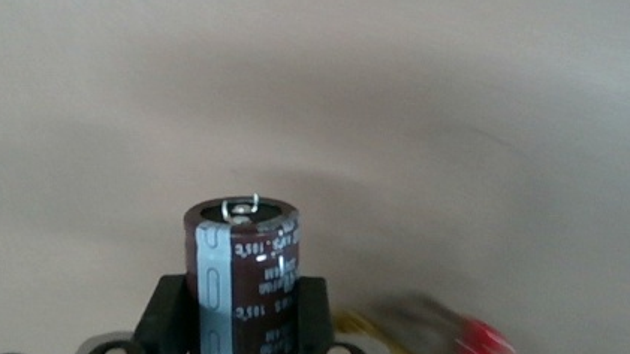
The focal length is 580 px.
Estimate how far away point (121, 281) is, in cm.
24.6
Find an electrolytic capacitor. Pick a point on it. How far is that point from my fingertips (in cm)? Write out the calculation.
Where the fingertips would meet: pixel (240, 329), depth ≈ 16.4 cm
Electrolytic capacitor: pixel (240, 238), depth ≈ 14.2 cm
Ahead = object depth − fingertip depth = 14.2 − 16.4 = -2.2 cm
Right of the fingertips ≈ 0.1 cm
Down from the fingertips ≈ -3.1 cm
Distance = √(ahead² + right² + down²) = √((-2.2)² + 0.1² + (-3.1)²) = 3.8 cm
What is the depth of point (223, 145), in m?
0.238
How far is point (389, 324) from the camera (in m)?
0.252
